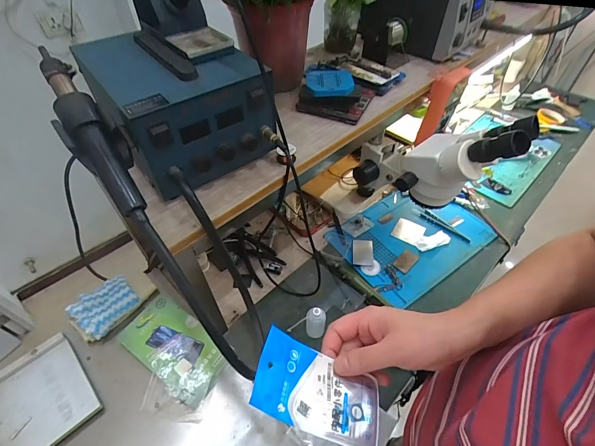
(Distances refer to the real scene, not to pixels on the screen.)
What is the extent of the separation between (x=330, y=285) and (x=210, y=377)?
28.6 cm

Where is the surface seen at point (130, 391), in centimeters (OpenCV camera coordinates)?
(-27.5, 27.7, 53.9)

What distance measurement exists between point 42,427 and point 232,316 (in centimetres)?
32.5

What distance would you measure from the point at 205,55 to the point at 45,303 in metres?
1.502

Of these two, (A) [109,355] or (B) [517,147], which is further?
(A) [109,355]

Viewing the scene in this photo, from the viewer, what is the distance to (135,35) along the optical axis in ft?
1.539

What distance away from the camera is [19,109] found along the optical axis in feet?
3.524

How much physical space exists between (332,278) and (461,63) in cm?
53.6

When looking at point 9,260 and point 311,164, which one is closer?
point 311,164

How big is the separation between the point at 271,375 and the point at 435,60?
0.696 m

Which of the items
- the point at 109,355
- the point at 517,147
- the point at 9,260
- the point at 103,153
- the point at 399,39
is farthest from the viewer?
the point at 9,260

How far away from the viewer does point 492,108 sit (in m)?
1.073

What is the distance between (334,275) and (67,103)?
53.4cm

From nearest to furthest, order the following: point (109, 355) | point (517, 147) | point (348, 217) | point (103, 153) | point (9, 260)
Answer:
point (103, 153) → point (517, 147) → point (109, 355) → point (348, 217) → point (9, 260)

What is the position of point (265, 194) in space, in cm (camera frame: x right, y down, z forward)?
(-4.6, -4.2, 48.0)

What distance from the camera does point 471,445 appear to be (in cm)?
26.5

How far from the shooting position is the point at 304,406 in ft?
0.917

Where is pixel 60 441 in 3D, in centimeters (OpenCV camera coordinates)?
(-35.1, 32.3, 48.4)

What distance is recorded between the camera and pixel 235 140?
444 millimetres

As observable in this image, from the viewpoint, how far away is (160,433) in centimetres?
50.2

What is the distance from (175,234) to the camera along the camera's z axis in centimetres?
41.5

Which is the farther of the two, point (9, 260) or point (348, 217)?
point (9, 260)

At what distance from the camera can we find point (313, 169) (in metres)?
0.531
